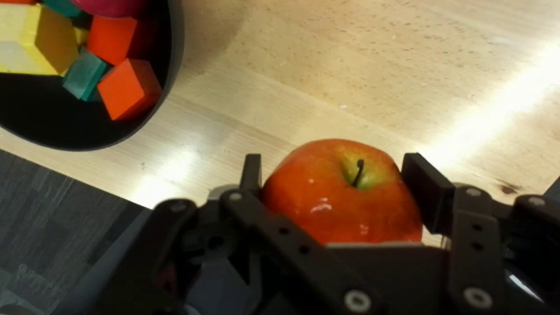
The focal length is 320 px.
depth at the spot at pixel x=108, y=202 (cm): 146
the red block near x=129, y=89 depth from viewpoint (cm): 22
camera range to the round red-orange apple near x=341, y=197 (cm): 13
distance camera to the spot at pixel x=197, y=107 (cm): 27
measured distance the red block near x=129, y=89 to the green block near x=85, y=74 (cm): 4
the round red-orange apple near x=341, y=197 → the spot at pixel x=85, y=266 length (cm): 193
